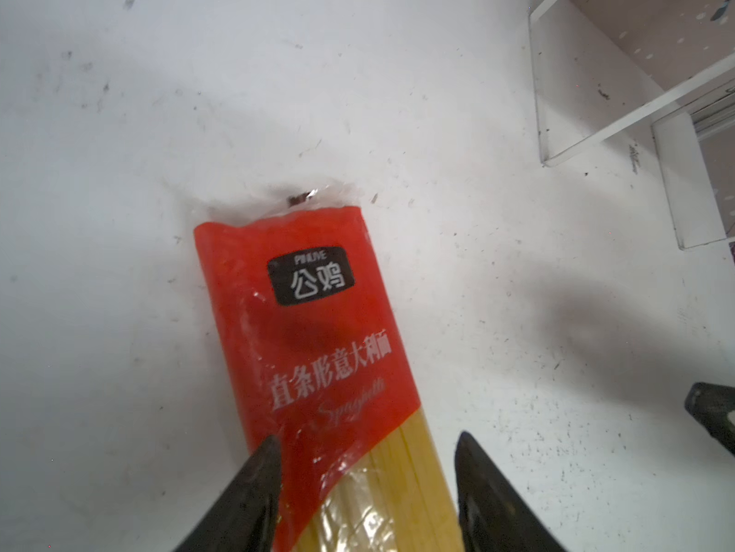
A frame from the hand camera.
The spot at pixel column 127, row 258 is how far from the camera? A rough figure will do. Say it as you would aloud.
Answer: thirteen centimetres
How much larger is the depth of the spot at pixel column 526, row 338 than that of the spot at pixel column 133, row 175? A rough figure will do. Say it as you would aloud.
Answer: ten centimetres
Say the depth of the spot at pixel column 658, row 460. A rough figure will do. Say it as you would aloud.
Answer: twenty-eight centimetres
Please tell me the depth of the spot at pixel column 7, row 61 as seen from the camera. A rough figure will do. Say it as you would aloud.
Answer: thirteen centimetres
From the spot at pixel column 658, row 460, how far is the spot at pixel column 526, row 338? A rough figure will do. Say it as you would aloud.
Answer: eighteen centimetres
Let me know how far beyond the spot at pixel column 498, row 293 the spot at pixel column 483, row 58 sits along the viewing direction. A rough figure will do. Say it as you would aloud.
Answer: seven centimetres
